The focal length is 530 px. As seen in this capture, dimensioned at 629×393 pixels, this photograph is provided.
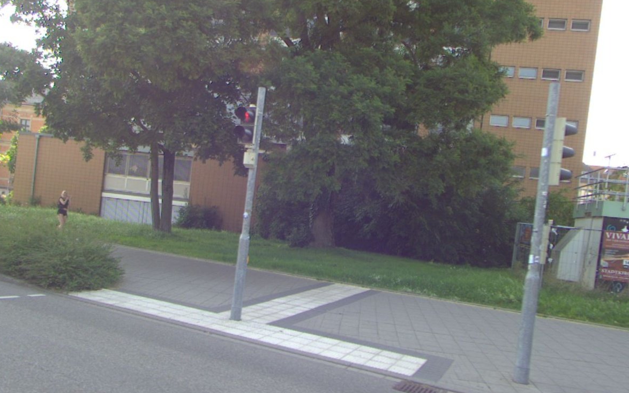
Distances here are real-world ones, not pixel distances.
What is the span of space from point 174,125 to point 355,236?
13691 mm

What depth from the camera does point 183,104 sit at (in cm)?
1523

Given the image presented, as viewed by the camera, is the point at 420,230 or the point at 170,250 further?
the point at 420,230

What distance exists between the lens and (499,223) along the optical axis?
22471mm

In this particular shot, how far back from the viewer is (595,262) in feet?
49.0

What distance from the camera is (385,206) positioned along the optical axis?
2255 centimetres

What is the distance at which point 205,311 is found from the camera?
8.45 metres

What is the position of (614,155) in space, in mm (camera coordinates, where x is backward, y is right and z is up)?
(-15240, 8113, 1051)

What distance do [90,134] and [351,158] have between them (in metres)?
10.2

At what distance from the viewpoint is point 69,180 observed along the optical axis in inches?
1268

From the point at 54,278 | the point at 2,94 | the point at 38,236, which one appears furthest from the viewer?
the point at 2,94

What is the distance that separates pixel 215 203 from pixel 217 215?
712 millimetres

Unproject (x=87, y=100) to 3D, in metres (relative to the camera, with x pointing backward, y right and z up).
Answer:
(-16.55, -7.26, 2.96)

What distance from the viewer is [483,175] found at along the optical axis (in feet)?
53.4

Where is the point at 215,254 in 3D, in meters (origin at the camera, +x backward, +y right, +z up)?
(-16.21, -3.09, -1.72)

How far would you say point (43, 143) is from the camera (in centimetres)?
3267

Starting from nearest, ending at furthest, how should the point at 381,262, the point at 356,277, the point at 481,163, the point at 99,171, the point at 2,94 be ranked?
the point at 2,94 < the point at 356,277 < the point at 481,163 < the point at 381,262 < the point at 99,171

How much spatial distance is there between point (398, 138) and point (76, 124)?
36.8ft

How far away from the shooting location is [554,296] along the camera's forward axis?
13279 mm

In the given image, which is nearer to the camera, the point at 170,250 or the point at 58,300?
the point at 58,300

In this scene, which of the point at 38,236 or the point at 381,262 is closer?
the point at 38,236

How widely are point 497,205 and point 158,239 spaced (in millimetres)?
13796

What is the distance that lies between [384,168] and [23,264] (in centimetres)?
1047
